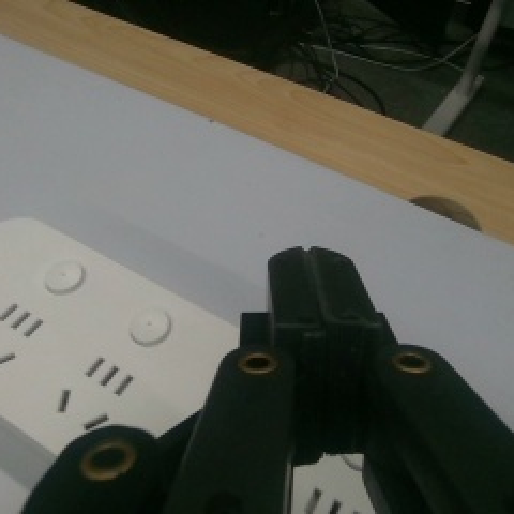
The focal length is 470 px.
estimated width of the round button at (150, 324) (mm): 14
